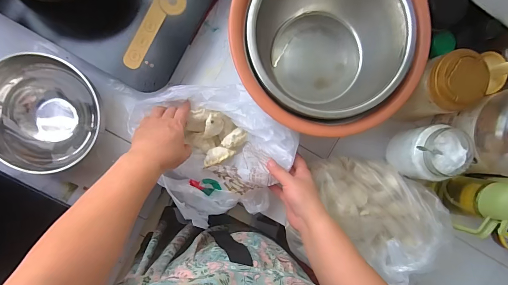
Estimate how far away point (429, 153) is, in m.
0.49
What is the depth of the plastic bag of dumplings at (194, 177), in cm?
51.0
